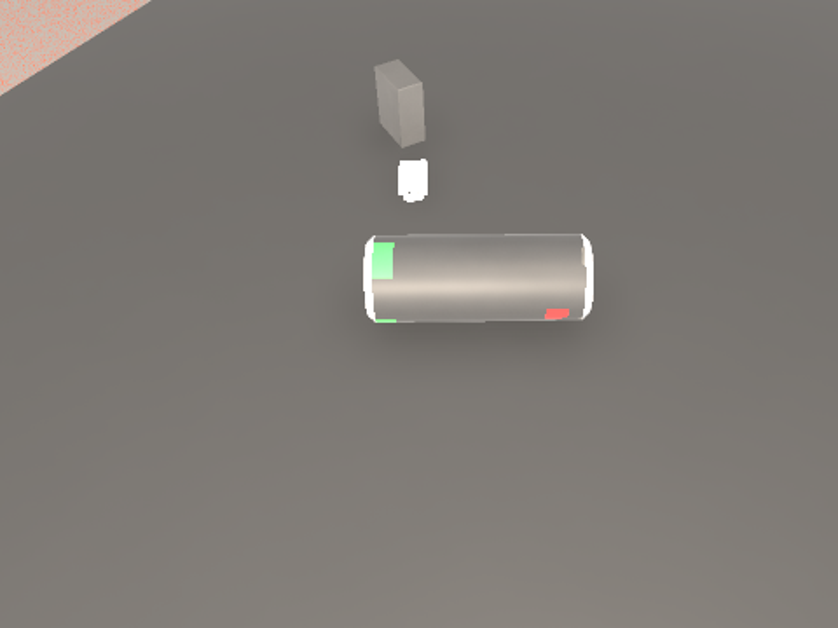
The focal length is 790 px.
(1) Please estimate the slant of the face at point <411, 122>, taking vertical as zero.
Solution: about 0°
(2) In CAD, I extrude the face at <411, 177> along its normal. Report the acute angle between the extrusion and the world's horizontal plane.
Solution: about 89°
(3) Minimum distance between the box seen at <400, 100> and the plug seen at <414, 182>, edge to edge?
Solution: about 2.5 cm
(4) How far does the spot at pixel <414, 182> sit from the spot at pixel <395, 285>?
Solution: about 13.9 cm
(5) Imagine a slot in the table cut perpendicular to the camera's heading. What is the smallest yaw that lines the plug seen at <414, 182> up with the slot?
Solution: about 90°
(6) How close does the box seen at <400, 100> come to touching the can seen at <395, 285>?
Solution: about 13.7 cm
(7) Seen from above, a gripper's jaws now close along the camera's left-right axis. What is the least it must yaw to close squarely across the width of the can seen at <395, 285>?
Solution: about 86°
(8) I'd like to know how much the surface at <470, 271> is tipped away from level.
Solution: about 35°
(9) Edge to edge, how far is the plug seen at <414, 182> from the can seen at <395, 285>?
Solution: about 7.5 cm
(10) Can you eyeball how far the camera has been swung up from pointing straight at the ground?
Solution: about 41°
